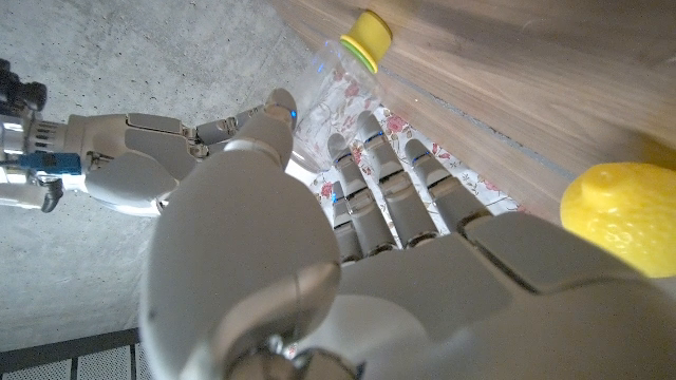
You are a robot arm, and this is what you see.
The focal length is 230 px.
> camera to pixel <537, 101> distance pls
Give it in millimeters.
Looks like 172 mm.
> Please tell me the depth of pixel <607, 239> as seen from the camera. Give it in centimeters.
13.7 cm.
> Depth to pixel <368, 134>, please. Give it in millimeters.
143 mm, roughly.
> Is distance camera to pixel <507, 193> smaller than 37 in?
yep
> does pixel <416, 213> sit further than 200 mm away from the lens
nope
